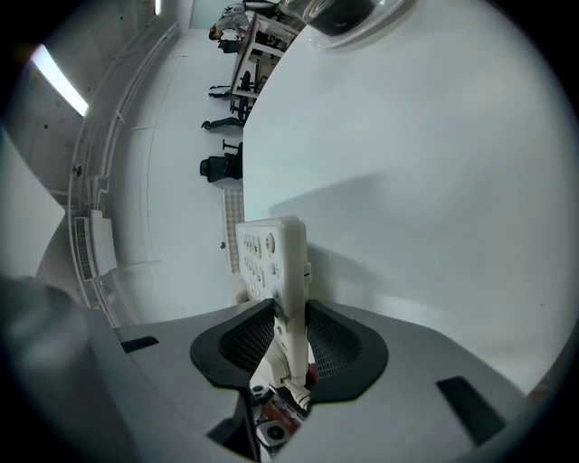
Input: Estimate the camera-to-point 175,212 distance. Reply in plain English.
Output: It's 1.96 m away.
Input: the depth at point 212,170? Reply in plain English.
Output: 2.06 m from the camera.
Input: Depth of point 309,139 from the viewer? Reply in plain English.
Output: Roughly 0.16 m.
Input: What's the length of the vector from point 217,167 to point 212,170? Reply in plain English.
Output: Best guess: 0.11 m.
